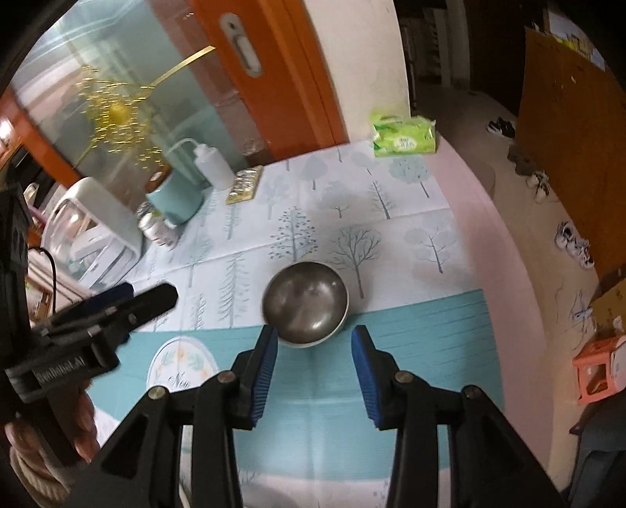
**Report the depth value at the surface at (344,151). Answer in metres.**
0.48 metres

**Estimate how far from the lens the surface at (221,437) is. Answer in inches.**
2 inches

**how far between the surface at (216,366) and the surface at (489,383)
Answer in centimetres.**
39 centimetres

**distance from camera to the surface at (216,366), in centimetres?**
33 centimetres

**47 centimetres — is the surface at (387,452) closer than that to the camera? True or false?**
true

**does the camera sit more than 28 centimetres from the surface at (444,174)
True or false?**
true

